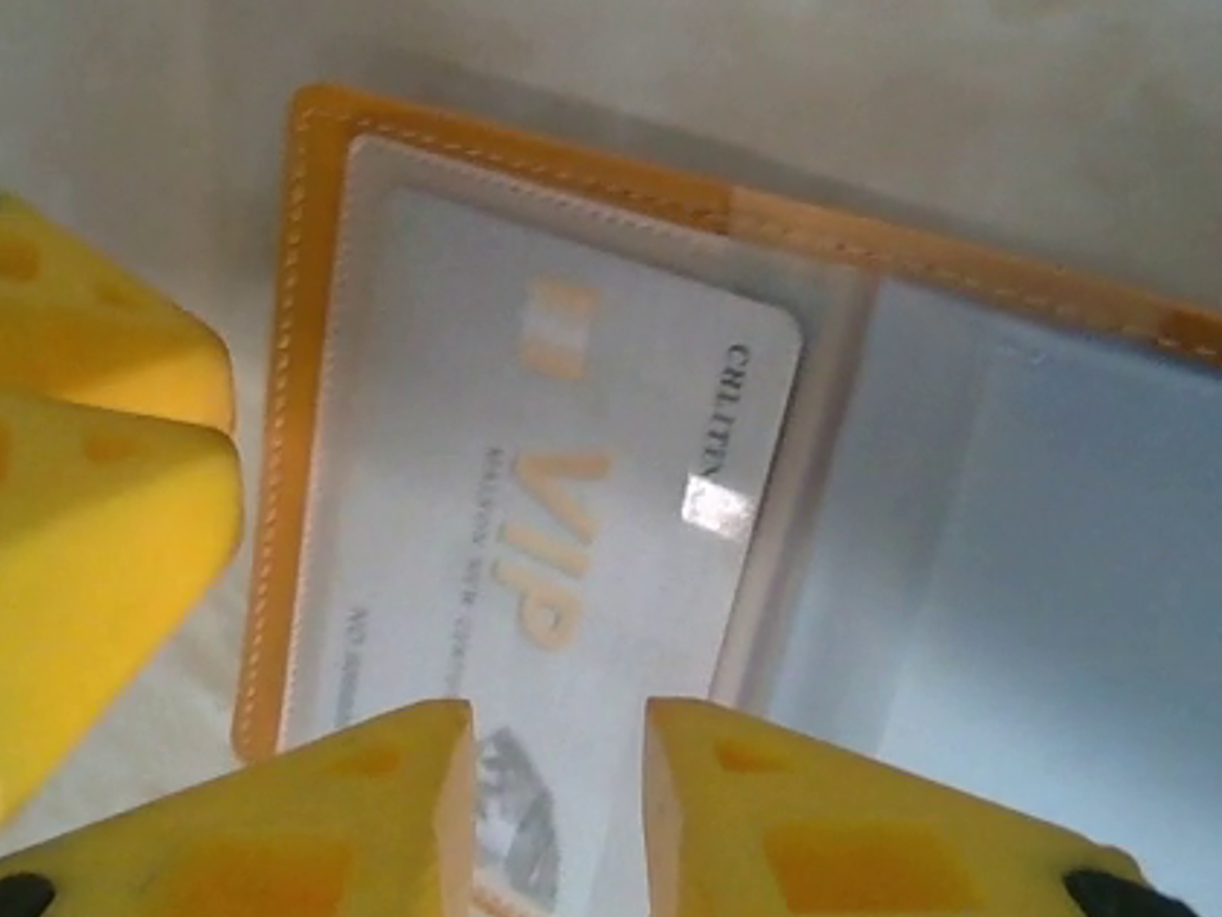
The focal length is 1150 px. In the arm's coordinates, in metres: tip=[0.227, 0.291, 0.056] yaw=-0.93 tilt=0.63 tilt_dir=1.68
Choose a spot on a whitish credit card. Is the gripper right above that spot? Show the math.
Whitish credit card: pixel (567, 445)
Spot straight below the gripper: (732, 610)
Gap right in the picture ≈ -0.020 m
Gap up in the picture ≈ 0.015 m
Picture right, in the arm's axes = (cos(yaw), sin(yaw)) = (cos(-0.93), sin(-0.93)) = (0.598, -0.802)
Picture up, in the arm's axes = (-sin(yaw), cos(yaw)) = (0.802, 0.598)
Move = gap right × picture right + gap up × picture up = -0.020 × (0.598, -0.802) + 0.015 × (0.802, 0.598) = (0.000, 0.025) m
Goal = tip + move = (0.227, 0.291) + (0.000, 0.025) = (0.227, 0.316) m
Length of the move = √(0.000² + 0.025²) = 0.025 m
Lined up (within 0.02 m)? 0.025 ≥ 0.02, so no
